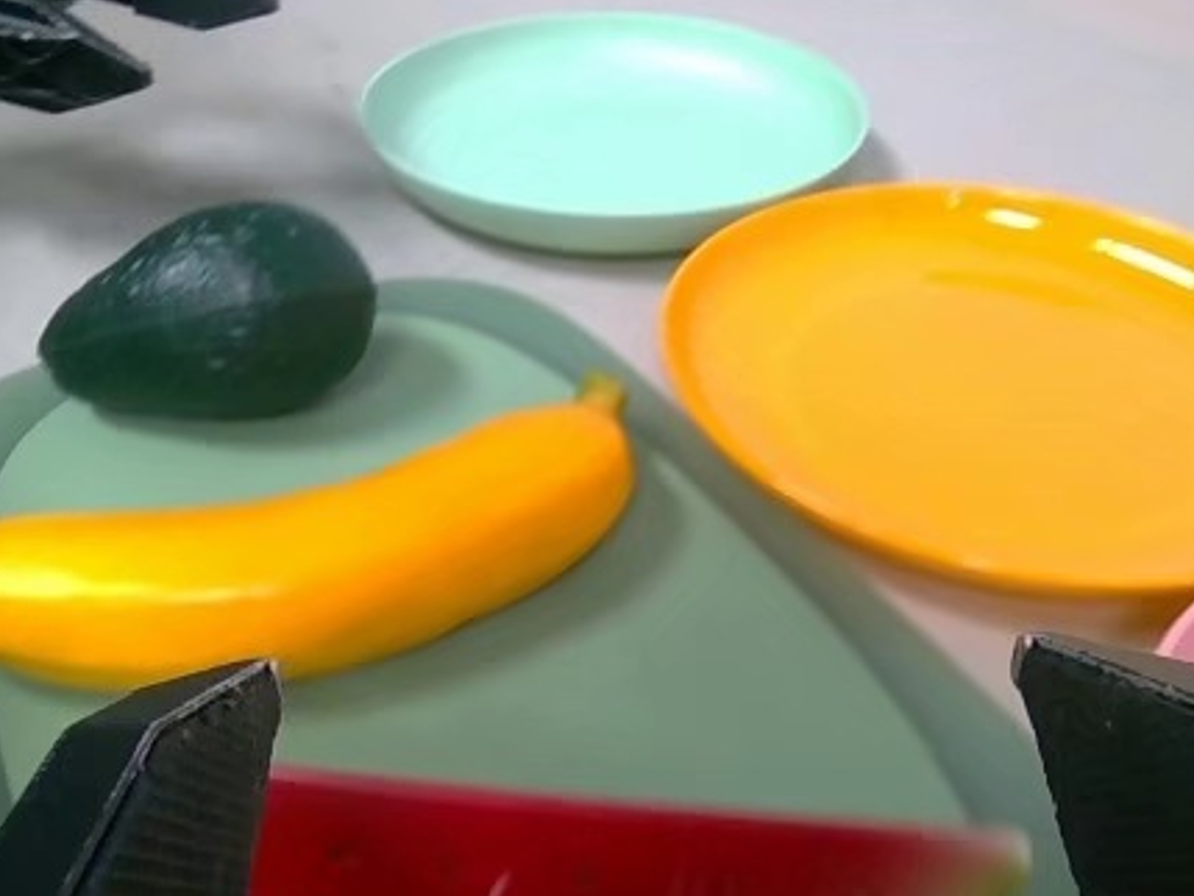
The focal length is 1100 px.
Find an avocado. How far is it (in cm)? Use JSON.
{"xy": [237, 313], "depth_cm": 26.8}
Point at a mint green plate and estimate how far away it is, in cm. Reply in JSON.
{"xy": [558, 132], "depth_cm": 42.8}
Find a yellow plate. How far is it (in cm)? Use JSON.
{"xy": [1011, 388], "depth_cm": 30.6}
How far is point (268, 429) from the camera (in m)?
0.292
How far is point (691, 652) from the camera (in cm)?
23.9
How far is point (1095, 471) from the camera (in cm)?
28.0
